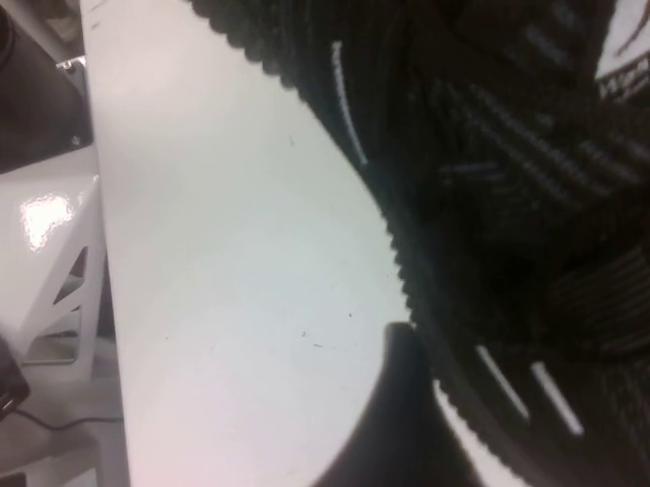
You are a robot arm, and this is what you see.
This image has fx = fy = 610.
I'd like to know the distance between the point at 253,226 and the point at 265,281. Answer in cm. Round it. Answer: 4
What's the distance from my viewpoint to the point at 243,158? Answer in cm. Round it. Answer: 45
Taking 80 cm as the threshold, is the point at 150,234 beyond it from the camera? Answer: Nope.
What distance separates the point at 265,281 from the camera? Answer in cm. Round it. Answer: 41
